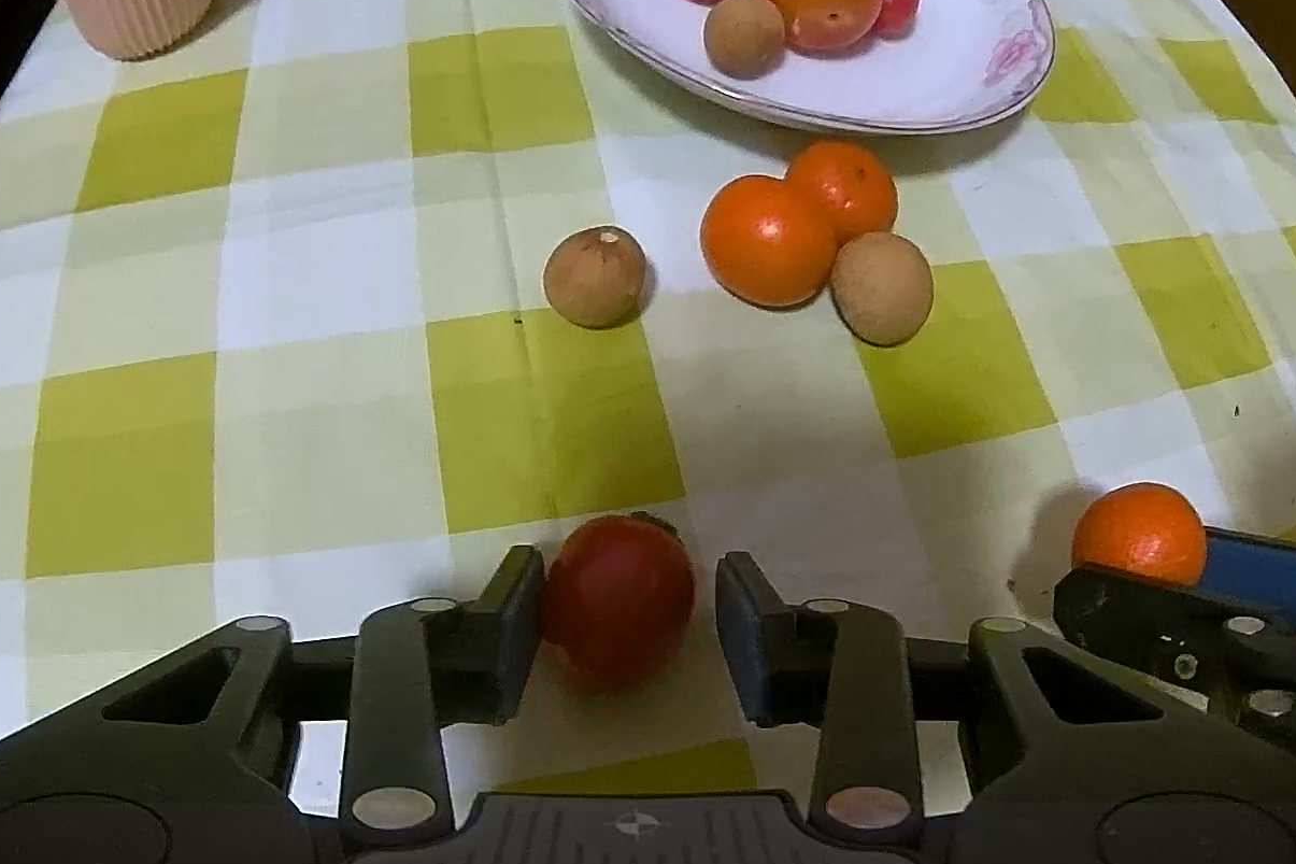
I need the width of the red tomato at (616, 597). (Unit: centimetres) 2.7 centimetres or so.
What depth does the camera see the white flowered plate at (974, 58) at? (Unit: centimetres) Approximately 25.1 centimetres.
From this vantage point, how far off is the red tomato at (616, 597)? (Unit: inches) About 5.4 inches.
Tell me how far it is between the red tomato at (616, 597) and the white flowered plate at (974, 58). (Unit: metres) Around 0.227 metres, point to point.
